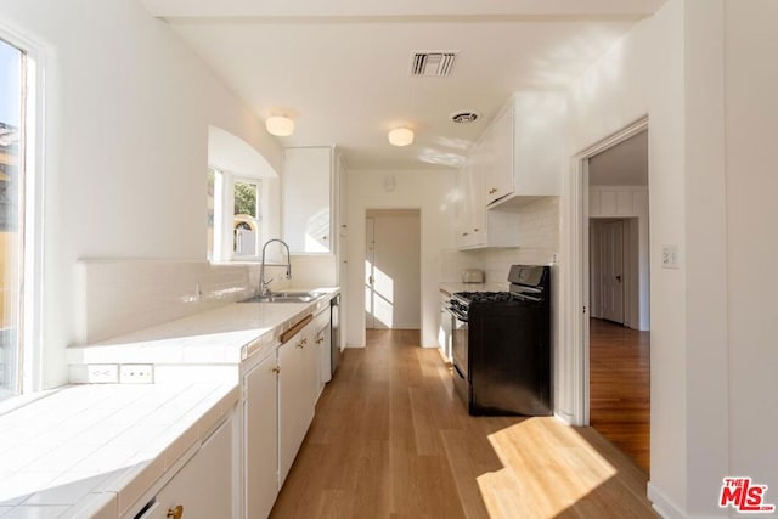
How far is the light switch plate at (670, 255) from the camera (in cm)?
171.3
